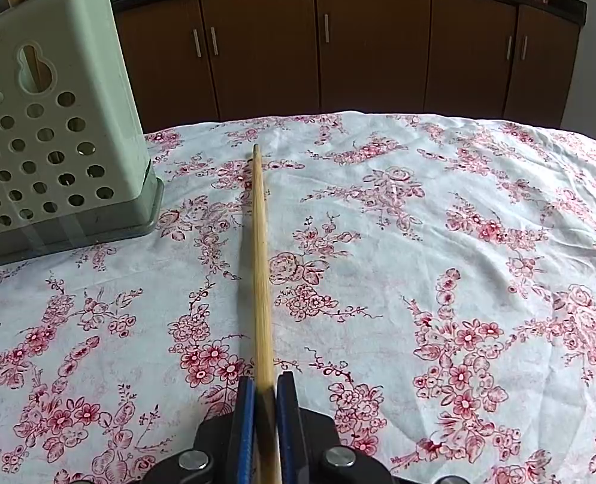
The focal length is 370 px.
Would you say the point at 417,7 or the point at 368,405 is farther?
the point at 417,7

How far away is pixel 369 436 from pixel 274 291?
7.6cm

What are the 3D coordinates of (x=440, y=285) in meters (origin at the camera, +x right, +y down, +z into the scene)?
(0.067, 0.019, 0.163)

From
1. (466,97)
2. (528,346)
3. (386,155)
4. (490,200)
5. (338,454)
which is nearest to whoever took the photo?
(338,454)

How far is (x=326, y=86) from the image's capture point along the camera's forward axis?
127.6cm

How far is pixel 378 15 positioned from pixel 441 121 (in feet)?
3.476

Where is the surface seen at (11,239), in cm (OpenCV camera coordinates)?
(-17.5, -0.9, 17.8)

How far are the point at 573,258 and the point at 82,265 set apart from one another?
0.927 ft

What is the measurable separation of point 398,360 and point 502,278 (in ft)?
0.253

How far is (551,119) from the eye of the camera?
1.350 metres

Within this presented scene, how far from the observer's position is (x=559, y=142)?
29.8 cm

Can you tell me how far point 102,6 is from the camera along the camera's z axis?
133 mm

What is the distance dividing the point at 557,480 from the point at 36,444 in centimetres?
20.2

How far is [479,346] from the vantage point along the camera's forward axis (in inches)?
5.35

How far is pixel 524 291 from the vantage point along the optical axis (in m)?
0.159

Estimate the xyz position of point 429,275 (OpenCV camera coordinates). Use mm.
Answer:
(62, 14, 168)

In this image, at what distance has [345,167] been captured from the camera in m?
0.241

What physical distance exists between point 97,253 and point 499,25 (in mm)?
1544

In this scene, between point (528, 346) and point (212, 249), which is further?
point (212, 249)

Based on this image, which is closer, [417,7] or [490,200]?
[490,200]

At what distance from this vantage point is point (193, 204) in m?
0.214

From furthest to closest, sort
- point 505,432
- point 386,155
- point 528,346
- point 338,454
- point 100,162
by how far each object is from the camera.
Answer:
point 386,155 → point 100,162 → point 528,346 → point 505,432 → point 338,454

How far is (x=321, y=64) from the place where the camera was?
1.217 meters
